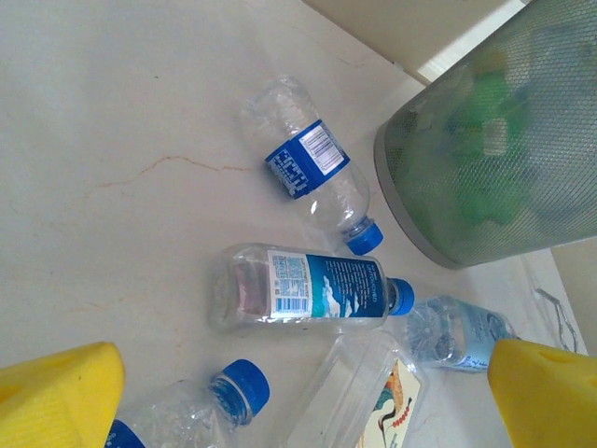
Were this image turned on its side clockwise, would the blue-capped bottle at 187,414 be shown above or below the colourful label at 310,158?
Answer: above
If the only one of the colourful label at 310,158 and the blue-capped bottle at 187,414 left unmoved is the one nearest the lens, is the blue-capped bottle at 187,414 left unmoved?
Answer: yes
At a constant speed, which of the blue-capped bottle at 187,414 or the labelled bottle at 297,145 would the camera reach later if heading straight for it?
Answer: the labelled bottle
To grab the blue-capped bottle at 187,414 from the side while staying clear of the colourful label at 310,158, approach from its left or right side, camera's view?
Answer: left
